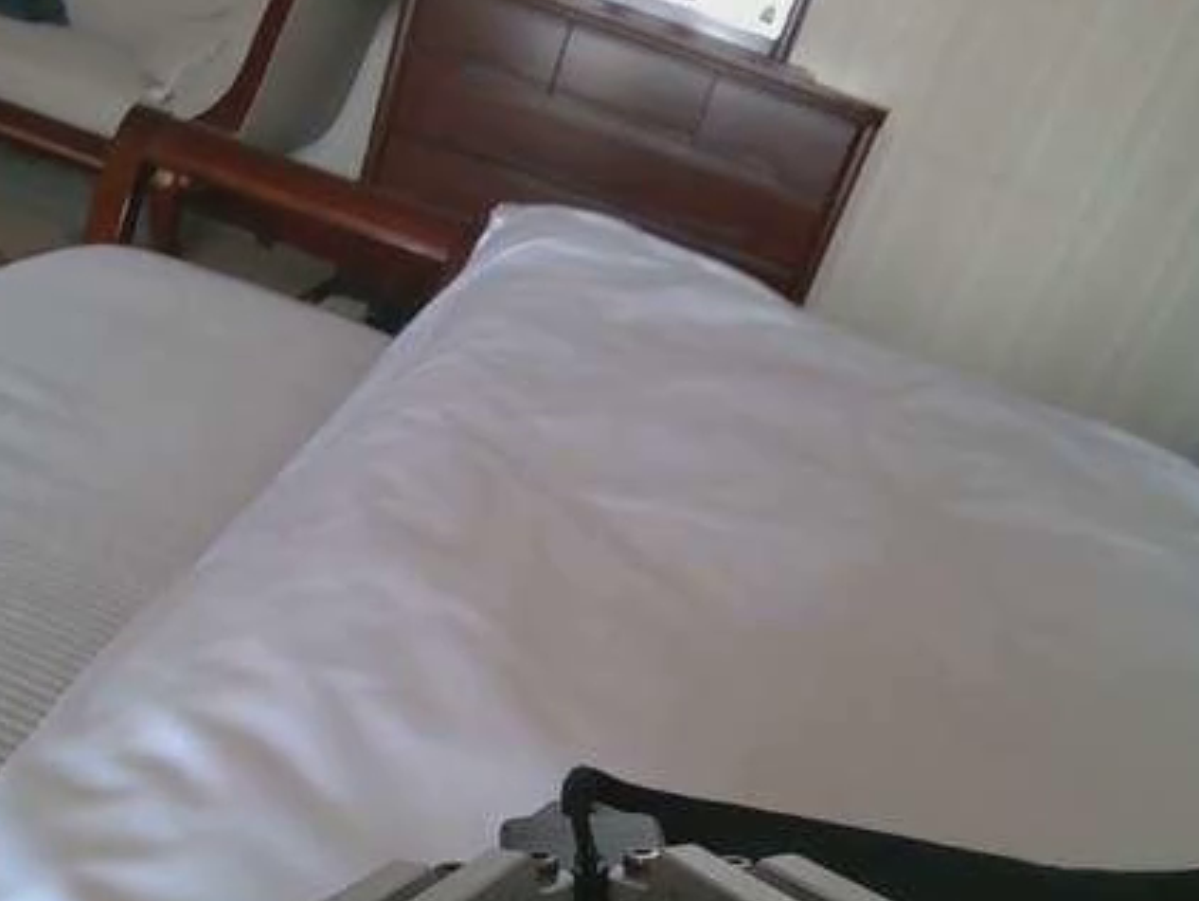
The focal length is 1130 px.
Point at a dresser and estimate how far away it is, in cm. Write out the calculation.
Location: (535, 92)
Opposite edges: (389, 69), (850, 192)
Size in pixels = sqrt((850 - 389)^2 + (192 - 69)^2) = 477 px
Real size ≈ 109.6 cm
Depth = focal length * real size / size in pixels = 1130 * 109.6 / 477 = 259.6 cm
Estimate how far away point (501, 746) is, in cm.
36.7
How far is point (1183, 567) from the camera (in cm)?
81.1
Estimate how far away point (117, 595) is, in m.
0.69
